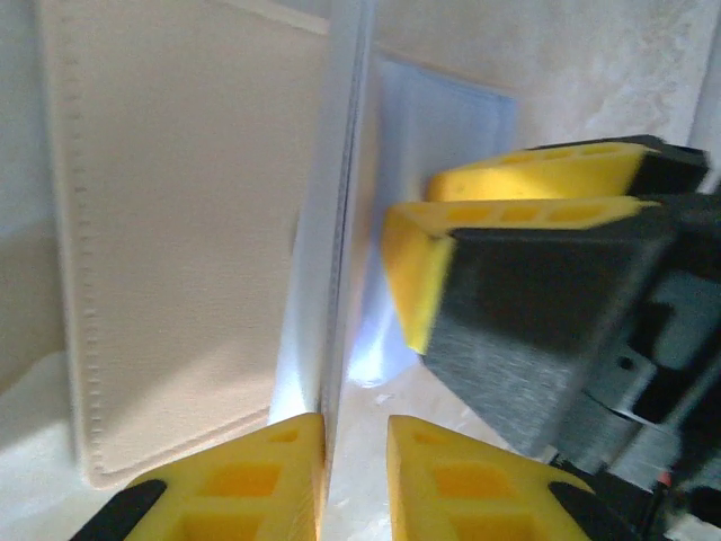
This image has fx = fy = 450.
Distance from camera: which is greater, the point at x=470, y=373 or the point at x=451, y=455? The point at x=470, y=373 is the farther one.
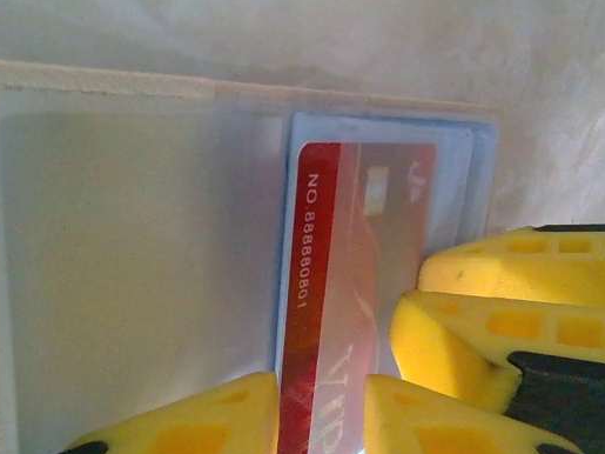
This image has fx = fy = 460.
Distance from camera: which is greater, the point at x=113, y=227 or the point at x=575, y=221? The point at x=575, y=221 is the farther one.
